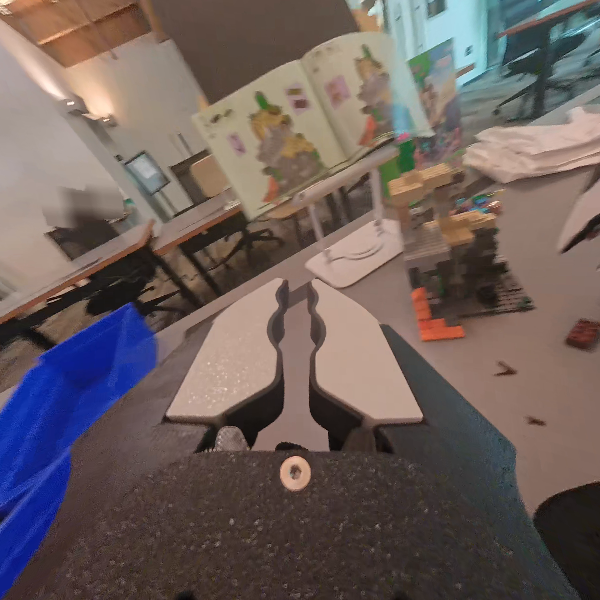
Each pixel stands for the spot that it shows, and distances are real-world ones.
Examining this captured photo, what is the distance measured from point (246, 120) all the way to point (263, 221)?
2942 mm

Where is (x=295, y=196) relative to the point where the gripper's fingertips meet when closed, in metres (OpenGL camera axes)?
(-0.006, 0.163, -0.275)

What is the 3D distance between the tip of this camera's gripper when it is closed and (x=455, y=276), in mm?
332

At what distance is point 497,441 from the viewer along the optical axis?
0.20 m

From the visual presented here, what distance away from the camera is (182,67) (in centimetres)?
436.0

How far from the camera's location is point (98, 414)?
47.6 centimetres

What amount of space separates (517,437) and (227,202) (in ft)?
5.85

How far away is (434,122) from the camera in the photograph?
1.804 feet

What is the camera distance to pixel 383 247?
1.701ft

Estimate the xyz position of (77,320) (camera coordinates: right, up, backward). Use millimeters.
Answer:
(-2916, -272, -3292)

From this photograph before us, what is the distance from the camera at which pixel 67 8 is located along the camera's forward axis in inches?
144.08

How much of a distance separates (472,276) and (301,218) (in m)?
2.52

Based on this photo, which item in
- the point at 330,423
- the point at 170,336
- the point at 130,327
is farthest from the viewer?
the point at 170,336

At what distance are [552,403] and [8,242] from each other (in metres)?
5.33

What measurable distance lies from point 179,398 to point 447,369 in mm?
302

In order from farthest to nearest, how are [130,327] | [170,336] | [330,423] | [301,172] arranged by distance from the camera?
[170,336]
[130,327]
[301,172]
[330,423]

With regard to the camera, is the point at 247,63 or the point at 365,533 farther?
the point at 247,63

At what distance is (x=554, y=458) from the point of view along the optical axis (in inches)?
7.94

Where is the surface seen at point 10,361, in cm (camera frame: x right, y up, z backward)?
(-358.4, -75.6, -311.6)

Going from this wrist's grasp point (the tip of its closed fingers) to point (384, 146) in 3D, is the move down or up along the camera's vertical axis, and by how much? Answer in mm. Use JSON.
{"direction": "up", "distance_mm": 253}

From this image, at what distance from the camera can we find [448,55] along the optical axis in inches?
19.95

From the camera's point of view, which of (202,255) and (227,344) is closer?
(227,344)

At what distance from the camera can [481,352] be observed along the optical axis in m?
0.29

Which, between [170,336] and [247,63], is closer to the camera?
[247,63]

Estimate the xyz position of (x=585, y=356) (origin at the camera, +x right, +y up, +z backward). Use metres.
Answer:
(0.278, -0.055, -0.245)

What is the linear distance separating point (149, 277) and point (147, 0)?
1953mm

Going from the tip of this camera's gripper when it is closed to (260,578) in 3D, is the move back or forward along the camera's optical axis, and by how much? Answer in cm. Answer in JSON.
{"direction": "back", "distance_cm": 10.6}
